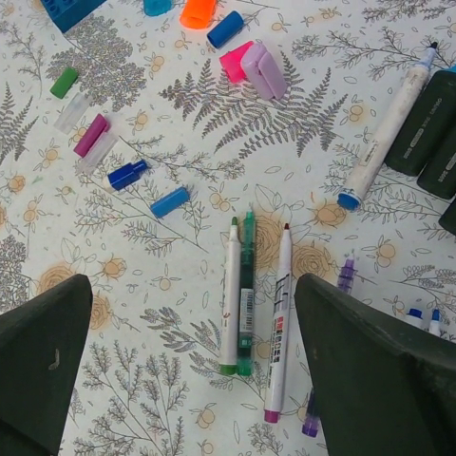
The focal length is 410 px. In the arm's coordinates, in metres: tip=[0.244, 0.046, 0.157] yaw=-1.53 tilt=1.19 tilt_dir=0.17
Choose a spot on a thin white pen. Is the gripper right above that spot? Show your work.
Thin white pen: pixel (273, 403)
Going straight down, the gripper lands at: (260, 319)
Error right in the image ≈ 0.007 m
Error up in the image ≈ -0.054 m
Image right, in the arm's axes = (cos(yaw), sin(yaw)) = (cos(-1.53), sin(-1.53)) = (0.041, -0.999)
Image up, in the arm's axes = (-sin(yaw), cos(yaw)) = (0.999, 0.041)
Move = error right × image right + error up × image up = 0.007 × (0.041, -0.999) + (-0.054) × (0.999, 0.041) = (-0.054, -0.009) m
New position = tip + move = (0.244, 0.046) + (-0.054, -0.009) = (0.190, 0.037) m
Length of the move = √((-0.054)² + (-0.009)²) = 0.055 m
Lined up (within 0.02 m)? 0.055 ≥ 0.02, so no
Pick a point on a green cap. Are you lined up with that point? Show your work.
Green cap: pixel (68, 75)
Going straight down, the gripper lands at: (260, 319)
Error right in the image ≈ -0.173 m
Error up in the image ≈ 0.236 m
Image right, in the arm's axes = (cos(yaw), sin(yaw)) = (cos(-1.53), sin(-1.53)) = (0.041, -0.999)
Image up, in the arm's axes = (-sin(yaw), cos(yaw)) = (0.999, 0.041)
Move = error right × image right + error up × image up = -0.173 × (0.041, -0.999) + 0.236 × (0.999, 0.041) = (0.229, 0.183) m
New position = tip + move = (0.244, 0.046) + (0.229, 0.183) = (0.473, 0.229) m
Length of the move = √(0.229² + 0.183²) = 0.293 m
Lined up (within 0.02 m)? 0.293 ≥ 0.02, so no
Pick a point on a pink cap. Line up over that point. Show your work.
Pink cap: pixel (231, 59)
Going straight down, the gripper lands at: (260, 319)
Error right in the image ≈ -0.011 m
Error up in the image ≈ 0.210 m
Image right, in the arm's axes = (cos(yaw), sin(yaw)) = (cos(-1.53), sin(-1.53)) = (0.041, -0.999)
Image up, in the arm's axes = (-sin(yaw), cos(yaw)) = (0.999, 0.041)
Move = error right × image right + error up × image up = -0.011 × (0.041, -0.999) + 0.210 × (0.999, 0.041) = (0.209, 0.020) m
New position = tip + move = (0.244, 0.046) + (0.209, 0.020) = (0.453, 0.066) m
Length of the move = √(0.209² + 0.020²) = 0.210 m
Lined up already (within 0.02 m)? 0.210 ≥ 0.02, so no
